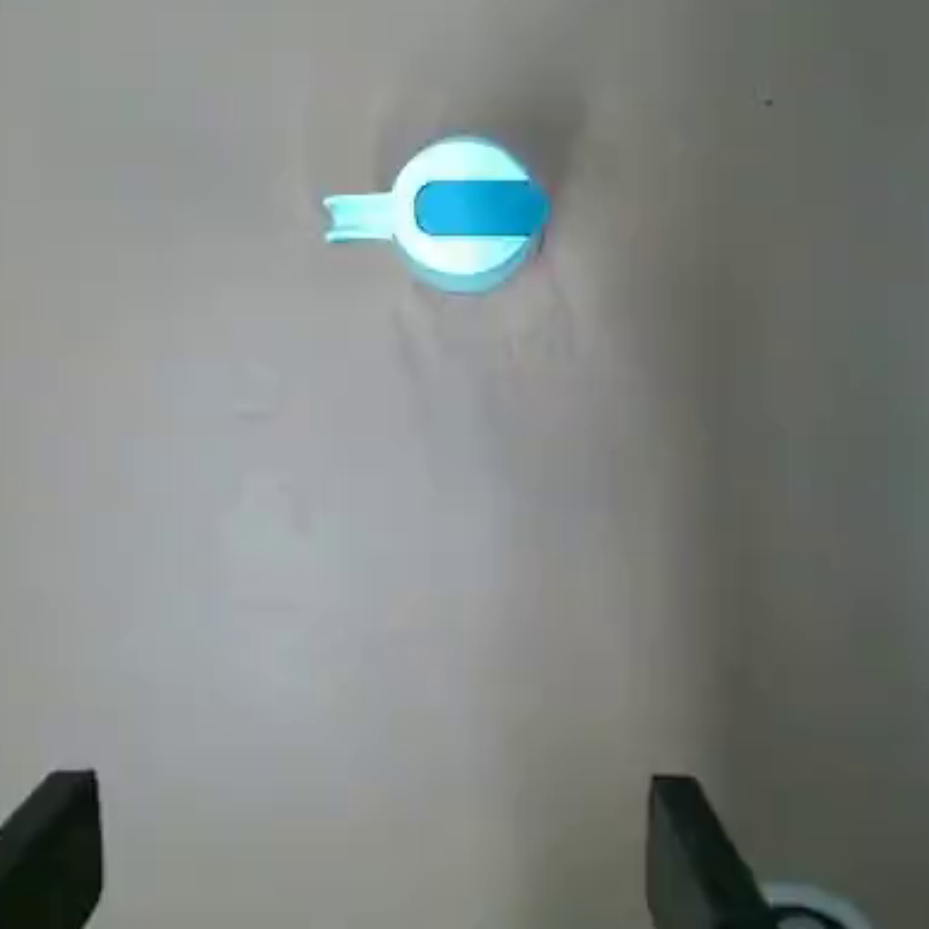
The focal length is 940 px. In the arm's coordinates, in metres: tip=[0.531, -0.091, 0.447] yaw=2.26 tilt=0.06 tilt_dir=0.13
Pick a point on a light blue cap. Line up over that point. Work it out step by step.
Light blue cap: at (465, 215)
Spot straight below the gripper: (451, 441)
Offset right in the picture ≈ 0.012 m
Offset up in the picture ≈ 0.118 m
Picture right, in the arm's axes = (cos(yaw), sin(yaw)) = (cos(2.26), sin(2.26)) = (-0.636, 0.772)
Picture up, in the arm's axes = (-sin(yaw), cos(yaw)) = (-0.772, -0.636)
Move = offset right · picture right + offset up · picture up = 0.012 · (-0.636, 0.772) + 0.118 · (-0.772, -0.636) = (-0.099, -0.066) m
New position = tip + move = (0.531, -0.091) + (-0.099, -0.066) = (0.432, -0.157) m
Length of the move = √((-0.099)² + (-0.066)²) = 0.119 m
Lined up already (within 0.02 m)? 0.119 ≥ 0.02, so no
